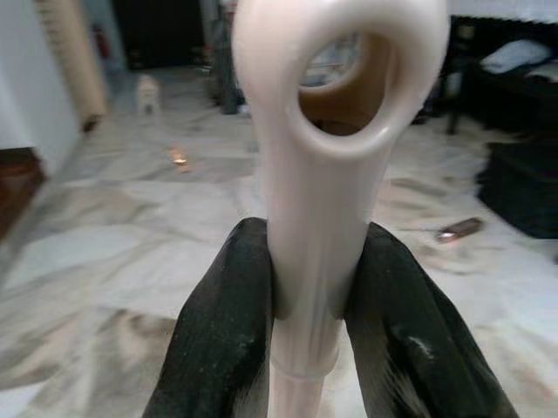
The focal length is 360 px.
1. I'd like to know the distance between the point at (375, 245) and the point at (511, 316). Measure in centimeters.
117.5 cm
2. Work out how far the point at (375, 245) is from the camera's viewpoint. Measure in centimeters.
7.7 cm
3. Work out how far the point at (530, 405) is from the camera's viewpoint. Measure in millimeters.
824 mm
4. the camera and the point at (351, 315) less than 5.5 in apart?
yes
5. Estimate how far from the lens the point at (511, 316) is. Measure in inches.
40.1 in
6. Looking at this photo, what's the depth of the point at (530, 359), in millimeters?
911 mm
